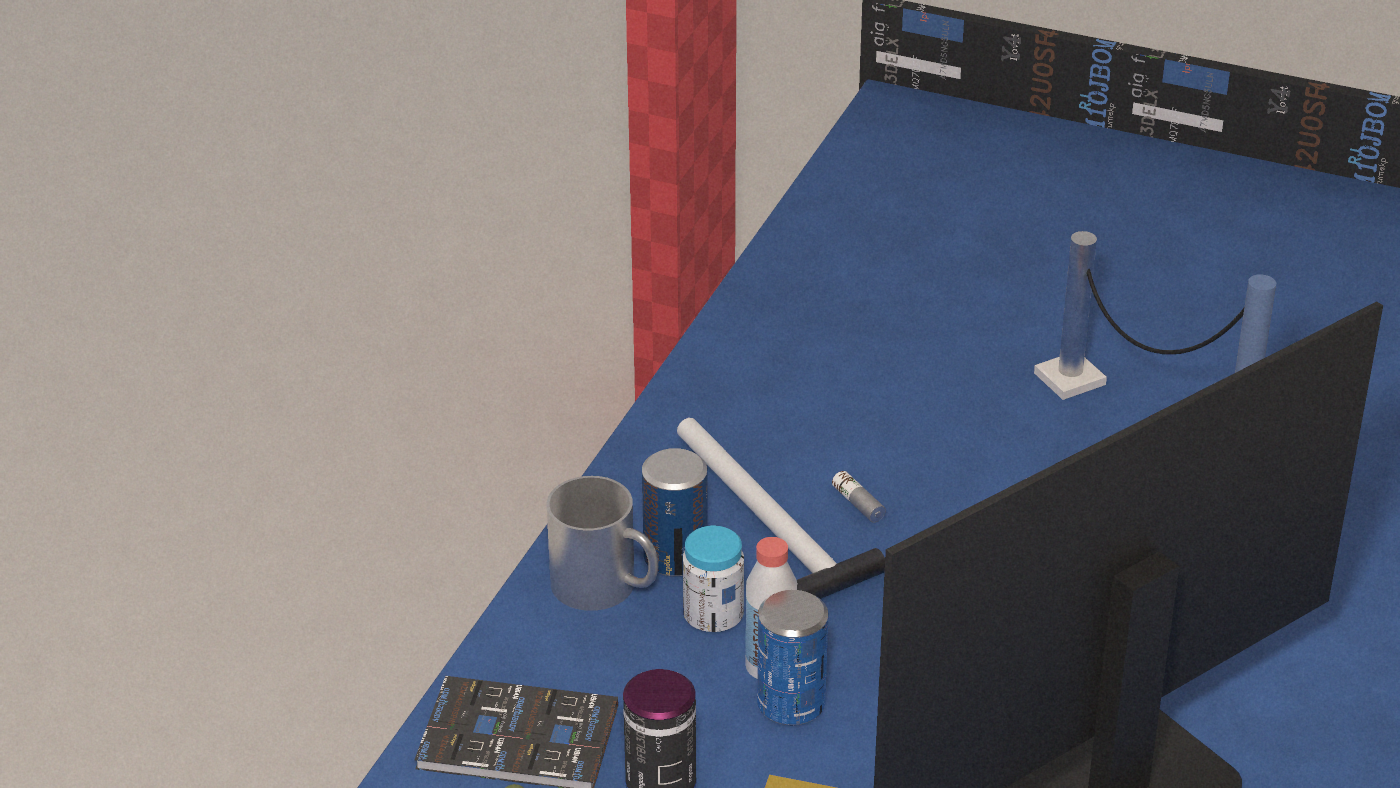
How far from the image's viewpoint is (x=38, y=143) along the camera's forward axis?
4967mm

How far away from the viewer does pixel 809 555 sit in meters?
2.72

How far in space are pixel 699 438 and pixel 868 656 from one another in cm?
36.2

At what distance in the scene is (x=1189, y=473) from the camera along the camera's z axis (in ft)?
7.54

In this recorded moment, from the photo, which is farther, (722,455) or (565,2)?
(565,2)

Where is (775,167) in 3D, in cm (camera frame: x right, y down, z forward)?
(13.9, -41.6, 489.0)

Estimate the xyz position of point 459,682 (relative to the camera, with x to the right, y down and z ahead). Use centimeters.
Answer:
(-23.4, 28.0, 258.5)

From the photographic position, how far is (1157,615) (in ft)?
7.64

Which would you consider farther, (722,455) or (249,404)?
(249,404)

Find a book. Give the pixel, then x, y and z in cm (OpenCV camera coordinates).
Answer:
(517,733), at (-17.3, 32.3, 252.9)

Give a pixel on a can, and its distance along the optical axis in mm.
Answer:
(673, 504), 2666 mm

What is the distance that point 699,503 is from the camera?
2680 millimetres

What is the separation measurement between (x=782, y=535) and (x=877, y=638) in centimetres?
16.7

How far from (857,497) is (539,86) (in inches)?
97.42

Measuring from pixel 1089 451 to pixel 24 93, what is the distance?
3398mm

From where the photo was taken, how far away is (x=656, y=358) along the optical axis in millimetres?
4117

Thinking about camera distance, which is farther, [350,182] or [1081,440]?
[350,182]

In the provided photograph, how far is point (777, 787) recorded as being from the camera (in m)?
2.42

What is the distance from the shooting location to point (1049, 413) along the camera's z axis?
2945 mm
